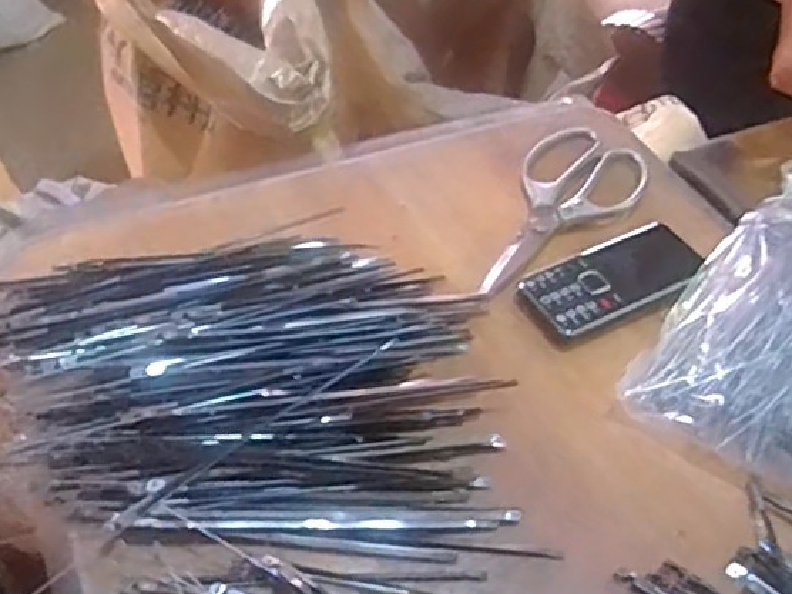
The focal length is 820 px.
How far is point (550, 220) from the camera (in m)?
0.553
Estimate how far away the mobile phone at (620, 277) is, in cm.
51.6
